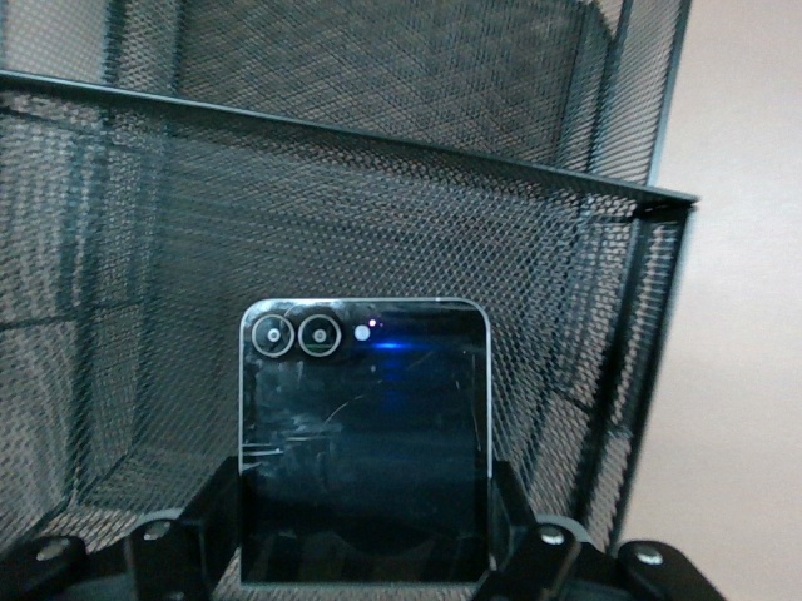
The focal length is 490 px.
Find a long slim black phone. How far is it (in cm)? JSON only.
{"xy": [366, 462], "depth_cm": 14.2}
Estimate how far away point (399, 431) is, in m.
0.143
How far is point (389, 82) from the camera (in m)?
0.290
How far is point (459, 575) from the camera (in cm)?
13.8
